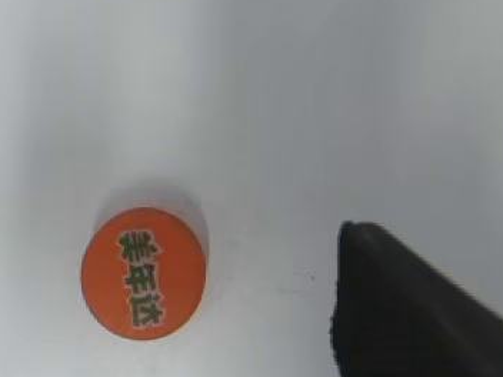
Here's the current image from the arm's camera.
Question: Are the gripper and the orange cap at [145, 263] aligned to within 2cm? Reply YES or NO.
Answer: YES

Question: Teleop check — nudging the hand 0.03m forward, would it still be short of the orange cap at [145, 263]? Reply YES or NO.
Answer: NO

